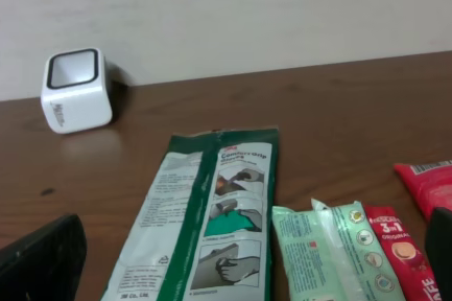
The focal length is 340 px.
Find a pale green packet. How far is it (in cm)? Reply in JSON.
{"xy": [341, 276], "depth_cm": 24.0}
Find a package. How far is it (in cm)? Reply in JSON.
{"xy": [193, 261], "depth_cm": 26.6}
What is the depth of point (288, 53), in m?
0.61
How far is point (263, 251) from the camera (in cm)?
25.9
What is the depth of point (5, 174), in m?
0.42
